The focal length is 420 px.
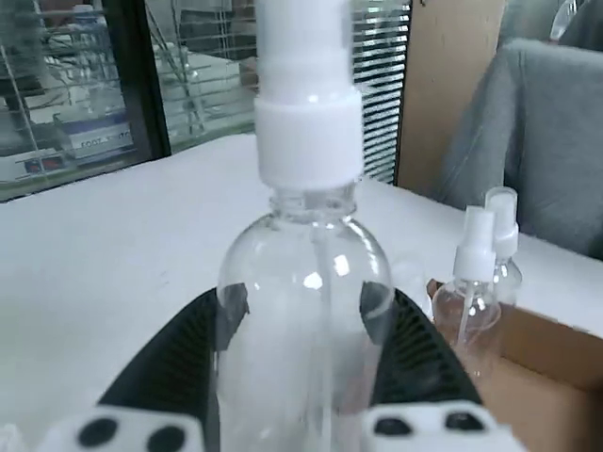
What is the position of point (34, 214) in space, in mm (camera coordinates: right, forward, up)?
(-330, 509, 15)

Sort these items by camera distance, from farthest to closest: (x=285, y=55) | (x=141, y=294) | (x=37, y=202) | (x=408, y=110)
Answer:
(x=408, y=110), (x=37, y=202), (x=141, y=294), (x=285, y=55)

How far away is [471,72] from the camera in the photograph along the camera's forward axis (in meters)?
1.090

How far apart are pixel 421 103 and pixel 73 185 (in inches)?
29.80

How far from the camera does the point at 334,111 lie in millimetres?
82

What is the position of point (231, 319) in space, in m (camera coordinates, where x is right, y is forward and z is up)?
(-0.019, 0.102, -0.022)

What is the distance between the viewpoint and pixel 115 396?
7.8 cm

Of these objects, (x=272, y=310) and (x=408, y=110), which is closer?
(x=272, y=310)

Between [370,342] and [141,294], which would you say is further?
[141,294]

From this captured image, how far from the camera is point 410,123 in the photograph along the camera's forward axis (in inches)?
39.44

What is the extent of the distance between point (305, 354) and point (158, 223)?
439 mm

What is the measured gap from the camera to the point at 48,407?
287 mm

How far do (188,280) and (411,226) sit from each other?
0.257 metres

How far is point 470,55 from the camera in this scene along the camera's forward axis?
1.059m

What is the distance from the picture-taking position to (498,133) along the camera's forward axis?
0.475m

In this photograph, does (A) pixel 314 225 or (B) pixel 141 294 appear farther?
(B) pixel 141 294

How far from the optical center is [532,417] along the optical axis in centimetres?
28.6

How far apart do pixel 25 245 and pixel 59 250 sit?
0.141ft

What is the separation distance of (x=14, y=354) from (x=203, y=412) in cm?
32.6

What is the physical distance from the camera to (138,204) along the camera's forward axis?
0.534 metres

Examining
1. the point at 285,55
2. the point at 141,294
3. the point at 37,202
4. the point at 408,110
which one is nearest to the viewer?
the point at 285,55

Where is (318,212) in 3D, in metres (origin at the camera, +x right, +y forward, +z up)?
(0.002, 0.092, 0.003)

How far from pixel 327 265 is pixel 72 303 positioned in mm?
359
